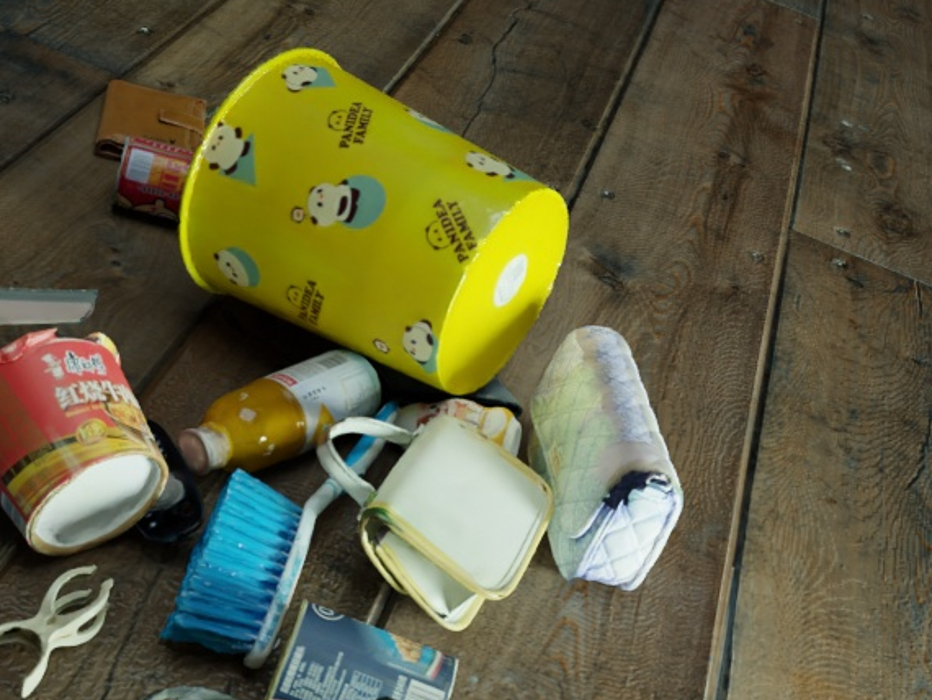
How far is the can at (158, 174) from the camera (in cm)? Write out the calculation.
Edge pixels: (160, 141), (142, 214)
Real size ≈ 7.1 cm
Size in the image = √((160 - 142)² + (214 - 141)²) = 75 px
Focal length ≈ 1500 px
Depth = focal length × real size / size in the image = 1500 × 7.1 / 75 = 142.0 cm
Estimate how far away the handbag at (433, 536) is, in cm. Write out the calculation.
Edge pixels: (330, 428), (520, 580)
Real size ≈ 18.3 cm
Size in the image = √((520 - 330)² + (580 - 428)²) = 243 px
Depth = focal length × real size / size in the image = 1500 × 18.3 / 243 = 113.0 cm
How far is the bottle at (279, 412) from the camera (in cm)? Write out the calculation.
Edge pixels: (183, 455), (377, 373)
Real size ≈ 16.6 cm
Size in the image = √((377 - 183)² + (455 - 373)²) = 211 px
Depth = focal length × real size / size in the image = 1500 × 16.6 / 211 = 118.0 cm
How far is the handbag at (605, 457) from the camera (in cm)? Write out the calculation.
Edge pixels: (572, 330), (635, 590)
Real size ≈ 21.3 cm
Size in the image = √((635 - 572)² + (590 - 330)²) = 268 px
Depth = focal length × real size / size in the image = 1500 × 21.3 / 268 = 119.2 cm
